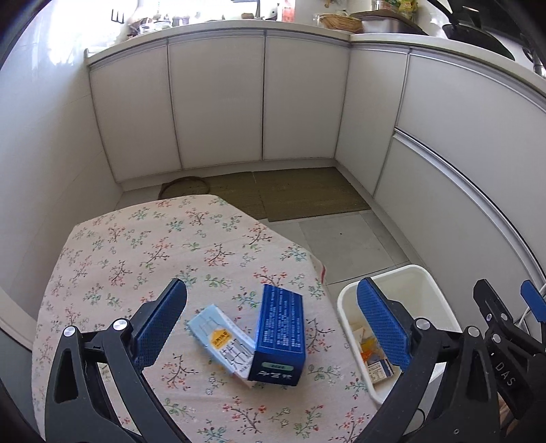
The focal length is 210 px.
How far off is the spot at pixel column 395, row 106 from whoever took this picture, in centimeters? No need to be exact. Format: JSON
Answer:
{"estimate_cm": 57}
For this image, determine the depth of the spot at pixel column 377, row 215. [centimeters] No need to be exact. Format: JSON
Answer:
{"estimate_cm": 87}
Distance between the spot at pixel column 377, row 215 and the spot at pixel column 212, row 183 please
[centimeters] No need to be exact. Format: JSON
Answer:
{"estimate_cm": 80}
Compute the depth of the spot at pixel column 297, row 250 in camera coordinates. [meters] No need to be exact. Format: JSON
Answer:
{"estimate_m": 0.39}
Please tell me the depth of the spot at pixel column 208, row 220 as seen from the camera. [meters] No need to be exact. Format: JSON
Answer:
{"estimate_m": 0.43}
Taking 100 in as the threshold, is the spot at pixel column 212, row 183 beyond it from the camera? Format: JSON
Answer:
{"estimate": false}
